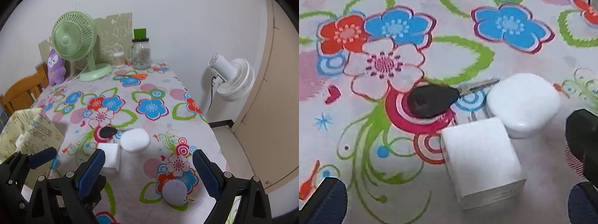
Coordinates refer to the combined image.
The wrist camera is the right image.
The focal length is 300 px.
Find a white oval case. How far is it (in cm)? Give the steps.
Pixel: (523, 104)
Endpoints: (504, 78), (544, 125)
Size in the image = √((544 - 504)² + (125 - 78)²) = 62 px
Physical size ≈ 4.5 cm
Depth = focal length · physical size / size in the image = 300 · 4.5 / 62 = 21.8 cm
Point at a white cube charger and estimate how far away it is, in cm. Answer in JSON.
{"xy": [482, 164], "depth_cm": 16.6}
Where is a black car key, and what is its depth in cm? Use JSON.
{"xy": [431, 99], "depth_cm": 22.3}
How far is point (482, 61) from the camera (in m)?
0.254
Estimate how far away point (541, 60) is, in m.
0.258
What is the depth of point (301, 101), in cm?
22.1
